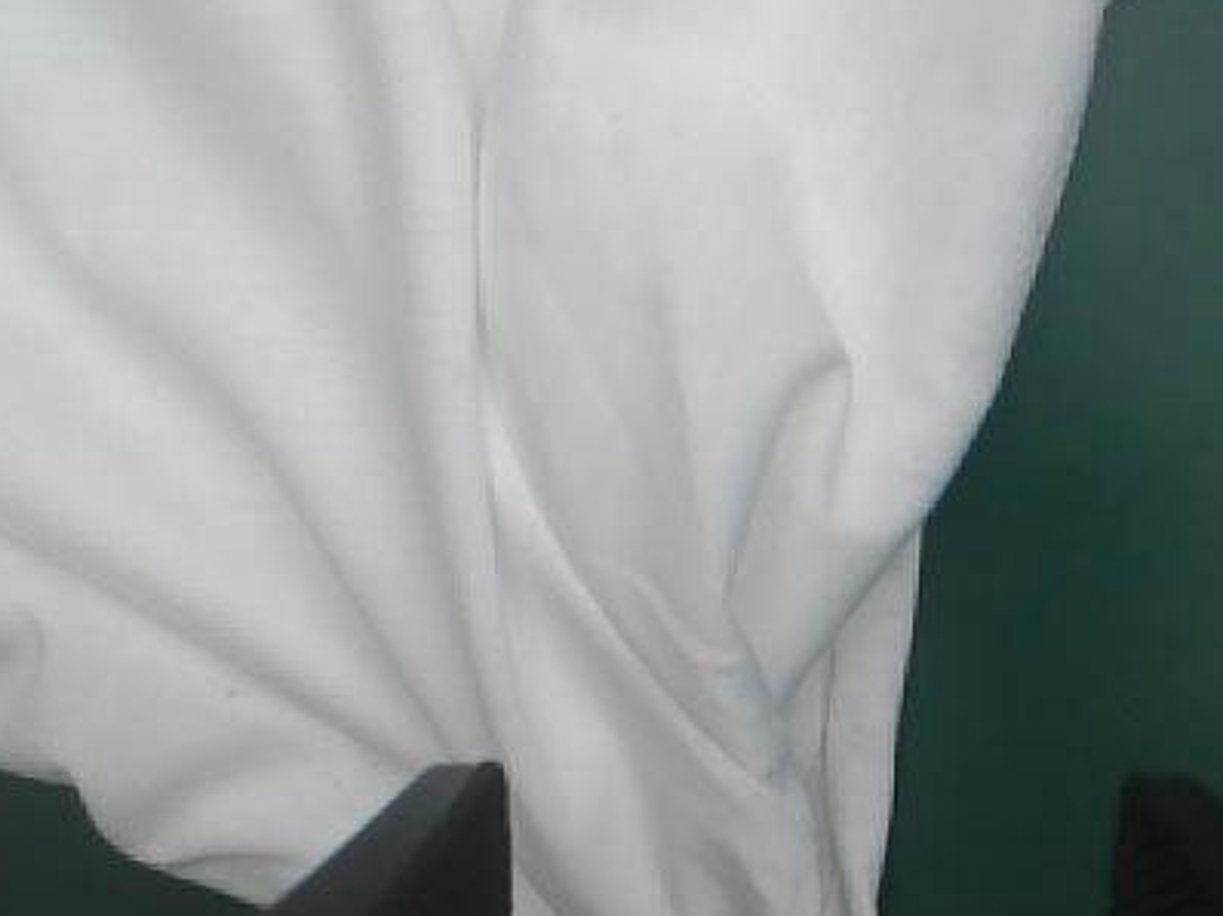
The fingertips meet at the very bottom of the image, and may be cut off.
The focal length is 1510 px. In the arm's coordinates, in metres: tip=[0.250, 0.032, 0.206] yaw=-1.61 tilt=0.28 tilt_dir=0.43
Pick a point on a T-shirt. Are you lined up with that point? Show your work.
T-shirt: pixel (702, 736)
Spot straight below the gripper: (897, 597)
Error right in the image ≈ -0.025 m
Error up in the image ≈ -0.014 m
Image right, in the arm's axes = (cos(yaw), sin(yaw)) = (cos(-1.61), sin(-1.61)) = (-0.039, -0.999)
Image up, in the arm's axes = (-sin(yaw), cos(yaw)) = (0.999, -0.039)
Move = error right × image right + error up × image up = -0.025 × (-0.039, -0.999) + (-0.014) × (0.999, -0.039) = (-0.013, 0.026) m
Target = tip + move = (0.250, 0.032) + (-0.013, 0.026) = (0.237, 0.058) m
Distance to move = √((-0.013)² + 0.026²) = 0.029 m
Lined up (within 0.02 m)? 0.029 ≥ 0.02, so no
